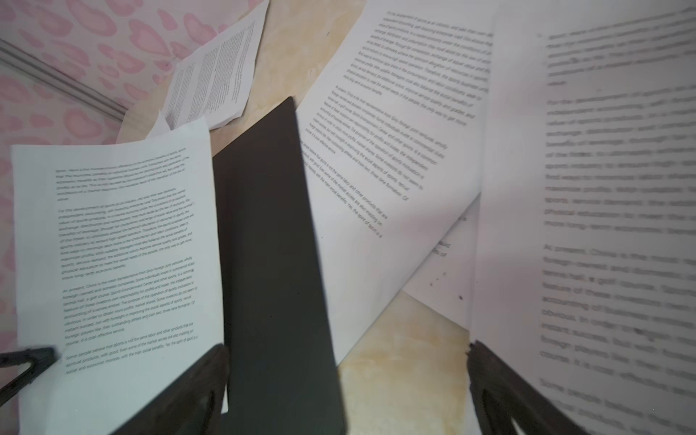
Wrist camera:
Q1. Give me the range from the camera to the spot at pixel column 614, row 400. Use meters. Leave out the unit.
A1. 0.106

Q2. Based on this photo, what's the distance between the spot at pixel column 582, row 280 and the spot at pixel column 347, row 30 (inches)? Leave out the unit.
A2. 11.4

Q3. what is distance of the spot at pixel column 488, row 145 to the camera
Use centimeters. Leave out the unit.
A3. 16.1

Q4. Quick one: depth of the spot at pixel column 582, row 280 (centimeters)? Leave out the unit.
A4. 12.1

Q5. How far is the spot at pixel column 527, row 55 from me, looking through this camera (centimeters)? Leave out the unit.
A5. 16.4

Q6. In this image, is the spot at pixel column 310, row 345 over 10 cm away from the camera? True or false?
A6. True.

